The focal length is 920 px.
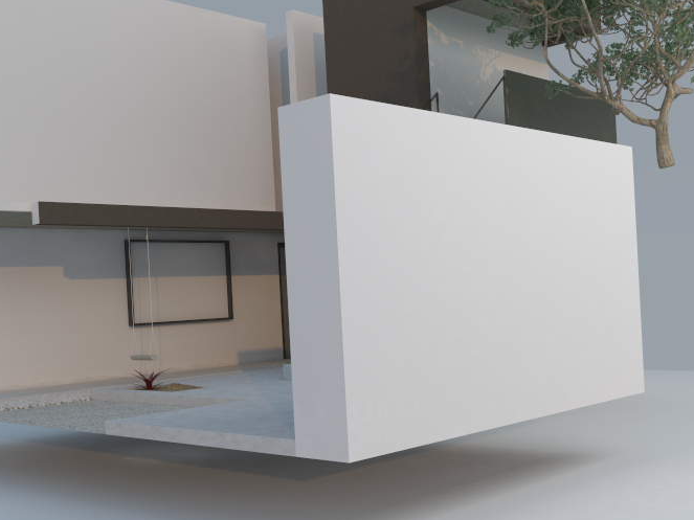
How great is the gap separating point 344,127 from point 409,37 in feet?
25.4

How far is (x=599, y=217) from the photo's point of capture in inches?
334

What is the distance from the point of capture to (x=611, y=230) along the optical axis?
8.64 metres

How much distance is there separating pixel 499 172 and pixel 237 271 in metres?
8.50

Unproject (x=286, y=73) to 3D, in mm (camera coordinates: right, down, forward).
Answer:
(-1093, -3335, 16714)

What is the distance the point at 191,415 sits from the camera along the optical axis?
308 inches

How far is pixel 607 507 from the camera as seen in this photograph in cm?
700

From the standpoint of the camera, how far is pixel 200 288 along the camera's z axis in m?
14.6

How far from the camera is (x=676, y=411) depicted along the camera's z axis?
12061 mm

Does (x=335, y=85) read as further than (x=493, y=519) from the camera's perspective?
Yes

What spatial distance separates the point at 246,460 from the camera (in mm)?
9816

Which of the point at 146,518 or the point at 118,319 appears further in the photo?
the point at 118,319

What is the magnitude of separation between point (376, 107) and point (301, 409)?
209 centimetres

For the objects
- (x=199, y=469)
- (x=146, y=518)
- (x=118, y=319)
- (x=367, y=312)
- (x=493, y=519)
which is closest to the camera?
(x=367, y=312)

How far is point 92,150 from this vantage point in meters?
13.4

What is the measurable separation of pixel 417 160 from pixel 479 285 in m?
1.13

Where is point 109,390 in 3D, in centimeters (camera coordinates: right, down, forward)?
(-278, 153, 1068)

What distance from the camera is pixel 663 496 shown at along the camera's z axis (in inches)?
288

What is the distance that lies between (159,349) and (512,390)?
789 centimetres

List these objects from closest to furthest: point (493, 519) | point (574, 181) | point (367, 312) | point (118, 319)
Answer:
point (367, 312) → point (493, 519) → point (574, 181) → point (118, 319)

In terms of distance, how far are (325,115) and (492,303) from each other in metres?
2.13

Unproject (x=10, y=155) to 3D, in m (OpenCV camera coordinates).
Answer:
(-4.54, -1.42, 12.42)

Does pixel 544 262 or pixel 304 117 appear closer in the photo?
pixel 304 117
